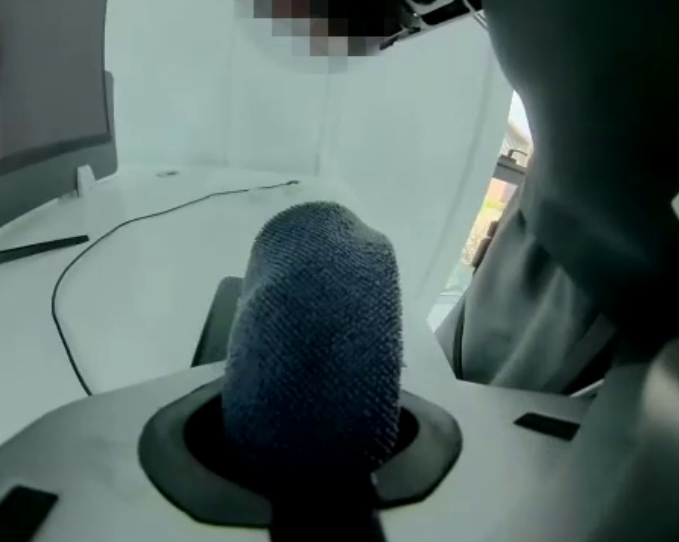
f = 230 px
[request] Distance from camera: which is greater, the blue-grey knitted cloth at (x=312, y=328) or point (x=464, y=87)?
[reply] point (x=464, y=87)
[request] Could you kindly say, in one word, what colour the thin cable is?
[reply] Black
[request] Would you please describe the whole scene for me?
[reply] A dark blue, textured fabric-like object stands upright in the middle of the view, in front of a dark opening in a pale panel. Behind it is a white surface with a thin black cable curving across it, and part of a dark screen-like panel is at the left. Dark and grey fabric fills much of the right side, and a pixelated patch is at the top.
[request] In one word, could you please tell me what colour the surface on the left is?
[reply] White
